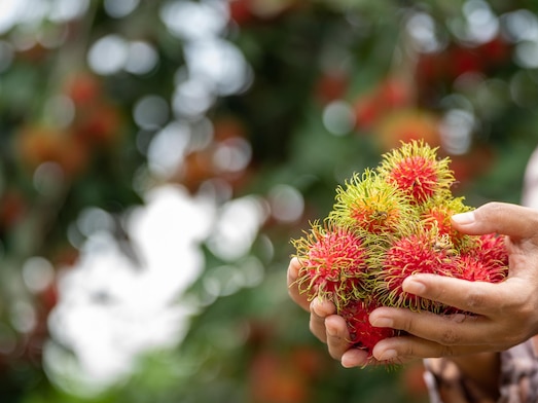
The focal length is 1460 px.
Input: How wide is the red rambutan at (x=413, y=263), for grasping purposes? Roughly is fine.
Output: roughly 5 cm
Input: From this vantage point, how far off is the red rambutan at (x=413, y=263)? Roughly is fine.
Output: roughly 94 cm
